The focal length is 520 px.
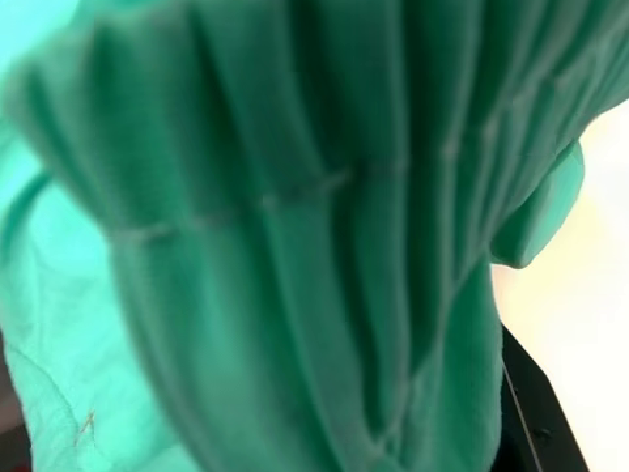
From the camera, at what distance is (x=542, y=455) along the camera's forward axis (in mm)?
63

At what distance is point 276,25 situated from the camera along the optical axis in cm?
5.3

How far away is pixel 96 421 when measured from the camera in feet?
0.35

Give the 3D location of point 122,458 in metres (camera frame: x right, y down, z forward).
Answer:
(-0.036, 0.042, 0.100)

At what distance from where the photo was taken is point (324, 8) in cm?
5.3

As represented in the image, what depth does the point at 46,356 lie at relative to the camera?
12.4 centimetres

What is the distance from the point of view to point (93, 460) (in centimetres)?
10.4

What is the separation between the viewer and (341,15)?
54mm

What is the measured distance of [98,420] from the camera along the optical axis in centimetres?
10.7

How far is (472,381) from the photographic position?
0.07 m
